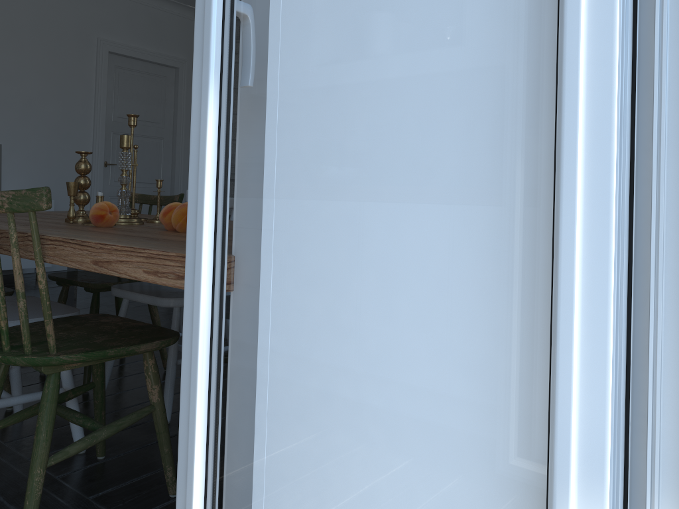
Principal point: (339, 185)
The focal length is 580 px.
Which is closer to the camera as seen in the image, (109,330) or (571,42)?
(571,42)

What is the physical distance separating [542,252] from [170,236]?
53.1 feet

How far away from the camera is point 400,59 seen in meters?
16.5

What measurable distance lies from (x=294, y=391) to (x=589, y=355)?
51.0 feet

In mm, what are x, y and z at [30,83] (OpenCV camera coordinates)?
(-3026, -992, 5725)

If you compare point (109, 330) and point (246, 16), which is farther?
point (246, 16)

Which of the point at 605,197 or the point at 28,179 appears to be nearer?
the point at 605,197

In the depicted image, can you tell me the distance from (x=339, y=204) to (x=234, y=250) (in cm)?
322

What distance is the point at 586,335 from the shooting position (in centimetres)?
49

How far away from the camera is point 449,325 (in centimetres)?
1627

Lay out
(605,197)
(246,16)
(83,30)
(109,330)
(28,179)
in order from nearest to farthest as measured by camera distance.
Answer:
(605,197) → (109,330) → (28,179) → (83,30) → (246,16)

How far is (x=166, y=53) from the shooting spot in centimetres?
695

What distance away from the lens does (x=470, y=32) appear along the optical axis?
16.4 meters

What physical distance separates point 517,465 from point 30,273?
1351cm

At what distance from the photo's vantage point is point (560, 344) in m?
0.49

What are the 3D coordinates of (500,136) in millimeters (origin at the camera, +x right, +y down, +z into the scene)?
(4612, -1392, 16677)

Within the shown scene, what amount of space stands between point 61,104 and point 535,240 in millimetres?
13594

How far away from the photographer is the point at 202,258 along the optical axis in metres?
0.79

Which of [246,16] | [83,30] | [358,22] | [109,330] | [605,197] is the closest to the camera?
[605,197]

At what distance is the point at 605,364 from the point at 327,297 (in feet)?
52.1

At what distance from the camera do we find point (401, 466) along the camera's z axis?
588 inches

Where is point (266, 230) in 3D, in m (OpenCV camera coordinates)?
(-1.98, 1.23, 15.81)

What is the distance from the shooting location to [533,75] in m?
16.4
